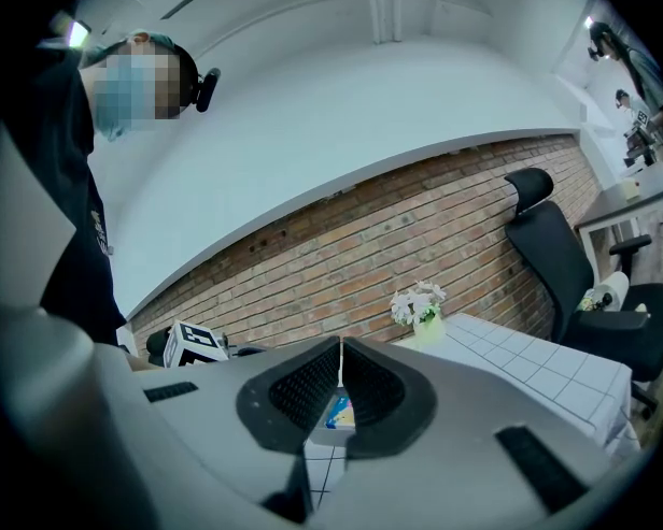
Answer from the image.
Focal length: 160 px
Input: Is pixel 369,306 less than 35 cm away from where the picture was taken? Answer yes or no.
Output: no
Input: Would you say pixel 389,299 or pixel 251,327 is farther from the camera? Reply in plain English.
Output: Of the two, pixel 389,299 and pixel 251,327, the farther is pixel 251,327.
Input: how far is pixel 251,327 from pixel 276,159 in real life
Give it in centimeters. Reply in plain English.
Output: The estimated distance from pixel 251,327 to pixel 276,159 is 81.6 cm.
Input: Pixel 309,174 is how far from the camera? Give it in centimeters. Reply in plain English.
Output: The camera is separated from pixel 309,174 by 59.6 cm.
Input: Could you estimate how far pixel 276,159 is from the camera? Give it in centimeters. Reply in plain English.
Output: Pixel 276,159 sits 62.9 cm from the camera.
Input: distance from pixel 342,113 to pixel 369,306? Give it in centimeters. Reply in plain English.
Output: The real-world distance between pixel 342,113 and pixel 369,306 is approximately 88.5 cm.
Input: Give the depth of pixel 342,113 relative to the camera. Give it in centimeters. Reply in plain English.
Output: The range from the camera to pixel 342,113 is 58.4 cm.
